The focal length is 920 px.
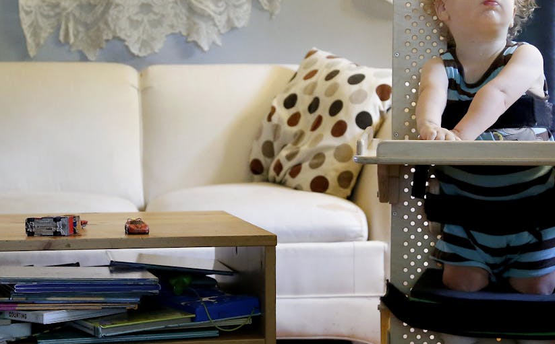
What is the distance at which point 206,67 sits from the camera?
2982 millimetres

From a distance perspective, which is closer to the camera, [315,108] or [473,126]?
[473,126]

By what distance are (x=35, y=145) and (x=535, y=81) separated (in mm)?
1664

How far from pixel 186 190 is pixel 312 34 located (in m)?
0.90

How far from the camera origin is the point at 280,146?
2727 millimetres

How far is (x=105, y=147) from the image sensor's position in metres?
2.78

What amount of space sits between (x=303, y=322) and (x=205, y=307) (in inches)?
32.6

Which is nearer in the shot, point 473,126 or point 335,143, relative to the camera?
point 473,126

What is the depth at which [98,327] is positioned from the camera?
1452 mm

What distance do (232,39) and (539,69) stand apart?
1.69 meters

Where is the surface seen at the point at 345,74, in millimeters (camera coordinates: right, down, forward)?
(197, -282, 2661)

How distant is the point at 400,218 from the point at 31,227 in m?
0.66

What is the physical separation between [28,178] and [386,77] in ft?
3.58

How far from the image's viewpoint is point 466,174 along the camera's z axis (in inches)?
61.9

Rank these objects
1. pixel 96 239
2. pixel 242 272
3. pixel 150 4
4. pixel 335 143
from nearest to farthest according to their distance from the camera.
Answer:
pixel 96 239 → pixel 242 272 → pixel 335 143 → pixel 150 4

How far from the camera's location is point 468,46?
159 centimetres

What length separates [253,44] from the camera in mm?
3142

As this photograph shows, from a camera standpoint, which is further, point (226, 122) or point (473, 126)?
point (226, 122)

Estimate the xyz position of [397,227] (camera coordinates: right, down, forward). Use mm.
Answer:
(222, 103, 1696)

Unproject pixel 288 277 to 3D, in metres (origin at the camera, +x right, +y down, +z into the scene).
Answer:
(0.03, 0.26, 2.29)

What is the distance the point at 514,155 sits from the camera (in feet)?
4.39

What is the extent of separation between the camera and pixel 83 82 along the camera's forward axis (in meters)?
2.85

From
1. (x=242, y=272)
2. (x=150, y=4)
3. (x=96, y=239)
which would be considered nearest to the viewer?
(x=96, y=239)
